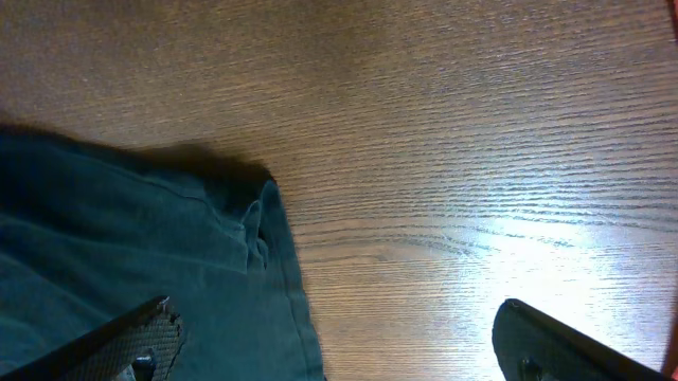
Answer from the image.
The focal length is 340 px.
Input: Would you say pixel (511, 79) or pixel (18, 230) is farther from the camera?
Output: pixel (18, 230)
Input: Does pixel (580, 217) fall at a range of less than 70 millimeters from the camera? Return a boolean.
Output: false
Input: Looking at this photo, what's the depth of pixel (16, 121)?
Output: 190 millimeters
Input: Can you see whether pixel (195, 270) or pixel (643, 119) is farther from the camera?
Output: pixel (195, 270)
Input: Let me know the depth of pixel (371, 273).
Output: 199 millimeters
